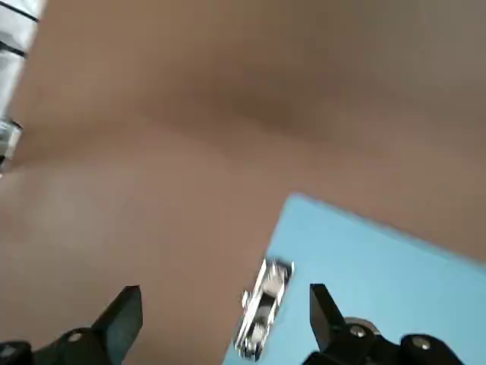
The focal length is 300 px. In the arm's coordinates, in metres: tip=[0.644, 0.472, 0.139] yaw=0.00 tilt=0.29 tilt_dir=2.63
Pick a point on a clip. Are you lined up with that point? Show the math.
Clip: at (261, 304)
Going straight down, the gripper lands at: (270, 244)
Error right in the image ≈ -0.009 m
Error up in the image ≈ -0.058 m
Image right, in the arm's axes = (cos(yaw), sin(yaw)) = (cos(0.00), sin(0.00)) = (1.000, 0.000)
Image up, in the arm's axes = (-sin(yaw), cos(yaw)) = (0.000, 1.000)
Move = error right × image right + error up × image up = -0.009 × (1.000, 0.000) + (-0.058) × (0.000, 1.000) = (-0.009, -0.058) m
Target = tip + move = (0.644, 0.472) + (-0.009, -0.058) = (0.635, 0.414) m
Distance to move = √((-0.009)² + (-0.058)²) = 0.059 m
Lined up (within 0.02 m)? 0.059 ≥ 0.02, so no
